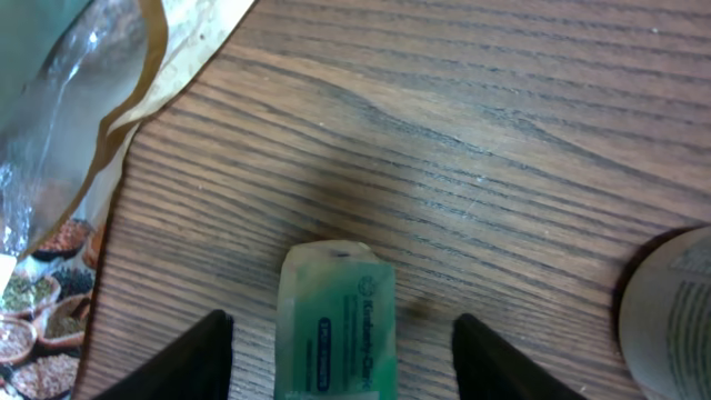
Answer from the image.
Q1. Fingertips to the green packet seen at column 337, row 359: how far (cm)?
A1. 2.3cm

